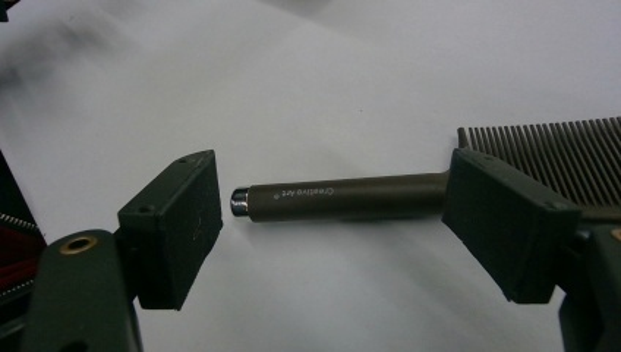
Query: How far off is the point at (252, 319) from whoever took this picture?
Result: 14.4 cm.
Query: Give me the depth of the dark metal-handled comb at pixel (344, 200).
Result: About 14.2 cm from the camera.
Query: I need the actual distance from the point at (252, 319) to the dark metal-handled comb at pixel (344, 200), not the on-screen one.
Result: About 6.8 cm.
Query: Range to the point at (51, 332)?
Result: The depth is 4.7 cm.
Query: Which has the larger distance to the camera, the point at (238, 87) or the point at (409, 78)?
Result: The point at (238, 87).
